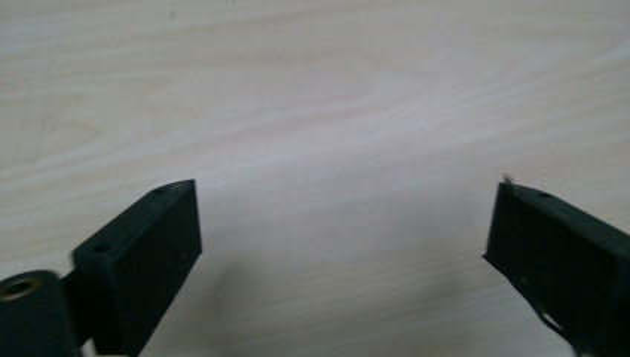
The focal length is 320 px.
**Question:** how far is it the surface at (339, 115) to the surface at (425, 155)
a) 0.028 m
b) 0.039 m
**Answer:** b) 0.039 m

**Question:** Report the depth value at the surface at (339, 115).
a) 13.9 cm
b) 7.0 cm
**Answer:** a) 13.9 cm

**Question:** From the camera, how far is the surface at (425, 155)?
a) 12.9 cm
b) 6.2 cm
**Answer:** a) 12.9 cm

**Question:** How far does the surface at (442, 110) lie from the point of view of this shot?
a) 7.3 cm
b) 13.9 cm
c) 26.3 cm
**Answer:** b) 13.9 cm

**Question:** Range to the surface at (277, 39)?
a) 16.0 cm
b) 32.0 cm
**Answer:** a) 16.0 cm

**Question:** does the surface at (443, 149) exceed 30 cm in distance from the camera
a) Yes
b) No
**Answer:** b) No

